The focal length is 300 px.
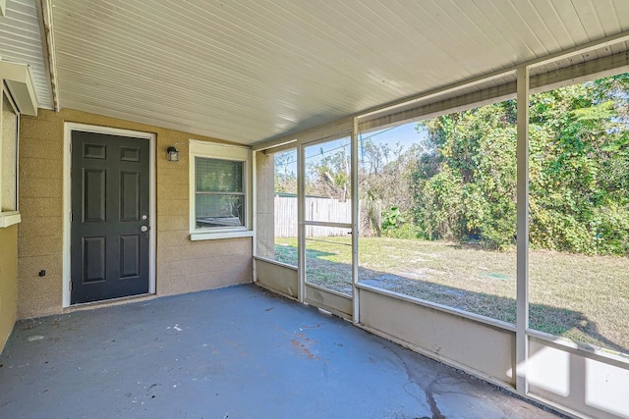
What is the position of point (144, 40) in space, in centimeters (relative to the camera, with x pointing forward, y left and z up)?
(205, 115, 115)

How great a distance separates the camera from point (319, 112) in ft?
10.8

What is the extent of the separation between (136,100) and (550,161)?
4521 millimetres

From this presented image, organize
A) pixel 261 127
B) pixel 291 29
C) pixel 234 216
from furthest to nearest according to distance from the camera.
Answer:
pixel 234 216
pixel 261 127
pixel 291 29

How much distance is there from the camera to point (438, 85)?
8.26 feet

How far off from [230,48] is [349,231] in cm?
211

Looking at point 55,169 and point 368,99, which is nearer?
point 368,99

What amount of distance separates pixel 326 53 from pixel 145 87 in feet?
6.18

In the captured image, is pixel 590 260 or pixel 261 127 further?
pixel 261 127

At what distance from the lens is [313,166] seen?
157 inches

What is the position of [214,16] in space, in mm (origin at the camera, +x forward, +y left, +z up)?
(1734, 574, 1114)

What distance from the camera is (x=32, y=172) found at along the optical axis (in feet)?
11.0

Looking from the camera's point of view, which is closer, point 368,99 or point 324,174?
point 368,99

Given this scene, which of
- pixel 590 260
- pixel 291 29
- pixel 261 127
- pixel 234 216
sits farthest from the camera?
pixel 234 216

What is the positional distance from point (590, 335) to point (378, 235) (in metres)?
2.54

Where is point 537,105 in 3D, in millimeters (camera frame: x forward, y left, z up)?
(3486, -2574, 1205)

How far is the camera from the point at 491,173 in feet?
12.9

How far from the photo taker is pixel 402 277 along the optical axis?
4.08 m

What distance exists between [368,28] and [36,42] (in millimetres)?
2289

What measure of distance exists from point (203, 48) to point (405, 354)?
2.88 meters

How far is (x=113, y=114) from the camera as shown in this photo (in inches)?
148

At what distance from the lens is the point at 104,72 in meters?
2.59

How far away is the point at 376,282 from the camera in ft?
11.8
